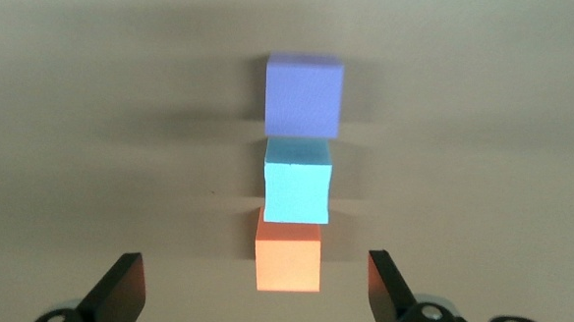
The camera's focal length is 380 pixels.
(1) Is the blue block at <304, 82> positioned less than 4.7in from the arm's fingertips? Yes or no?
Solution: No.
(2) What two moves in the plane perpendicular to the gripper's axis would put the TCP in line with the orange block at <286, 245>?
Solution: 0.7in right / 3.2in down.
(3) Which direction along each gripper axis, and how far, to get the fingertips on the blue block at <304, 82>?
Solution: 1.2in right / 2.8in up / 5.5in forward.
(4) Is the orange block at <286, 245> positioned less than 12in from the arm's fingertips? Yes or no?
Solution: Yes.
